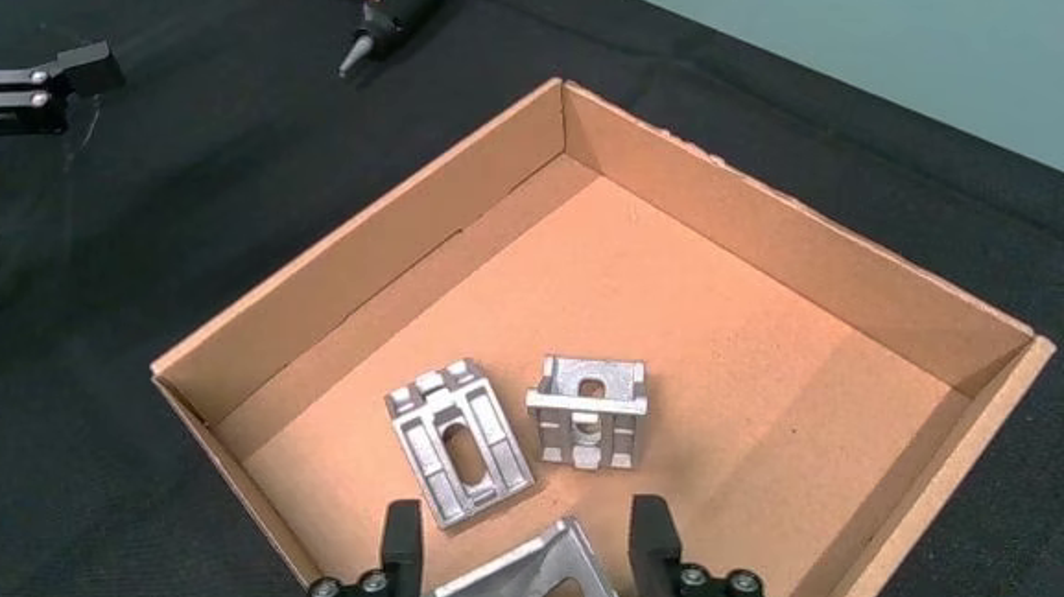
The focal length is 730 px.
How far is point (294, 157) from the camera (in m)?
0.363
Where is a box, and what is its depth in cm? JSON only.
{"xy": [832, 386], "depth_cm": 25.1}
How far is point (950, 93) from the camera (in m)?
0.583
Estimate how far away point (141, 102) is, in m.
0.408
